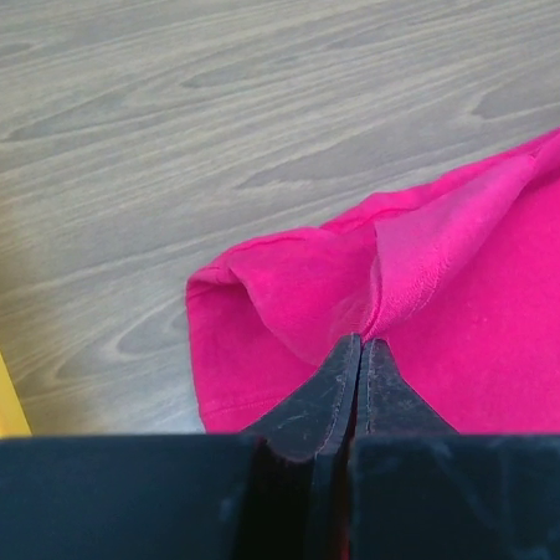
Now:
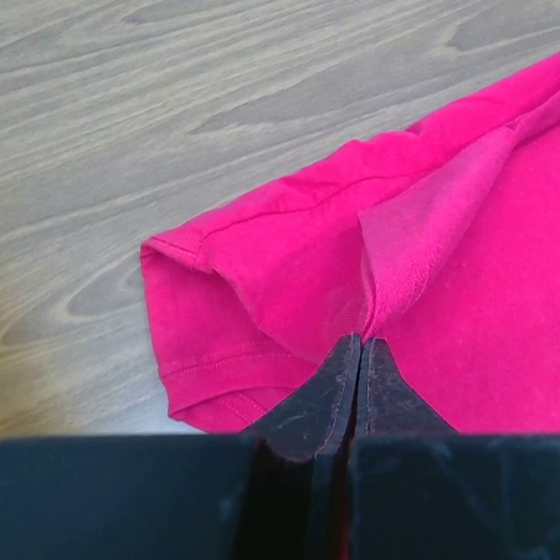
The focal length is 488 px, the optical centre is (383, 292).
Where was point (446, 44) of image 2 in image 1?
[471, 112]
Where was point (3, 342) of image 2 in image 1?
[57, 376]
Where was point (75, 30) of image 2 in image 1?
[138, 93]
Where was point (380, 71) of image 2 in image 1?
[410, 136]
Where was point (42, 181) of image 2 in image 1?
[101, 229]
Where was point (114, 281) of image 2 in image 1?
[161, 322]
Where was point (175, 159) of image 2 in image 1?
[221, 212]
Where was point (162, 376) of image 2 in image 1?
[201, 414]
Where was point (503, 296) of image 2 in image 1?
[520, 349]
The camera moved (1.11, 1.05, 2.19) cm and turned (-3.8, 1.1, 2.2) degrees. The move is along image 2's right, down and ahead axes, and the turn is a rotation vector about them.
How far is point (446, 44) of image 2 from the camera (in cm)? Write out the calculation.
In image 1: (471, 112)
Lens distortion: small
With the camera's turn undone = (471, 112) rotated by (3.8, -1.1, -2.2) degrees = (456, 72)
Parallax in y = 72 - 44 = 28 px
Pixels from centre = 72 - 292 = -220 px
Depth = (focal length × move down - pixels from centre × move ahead) / parallax = (488 × 1.05 - (-220) × 2.19) / 28 = (512.4 - (-481.8)) / 28 = 994.2 / 28 = 35.5 cm
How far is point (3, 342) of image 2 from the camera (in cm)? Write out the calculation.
In image 1: (57, 376)
Lens distortion: too large to triangulate
Depth ≈ 25.9 cm
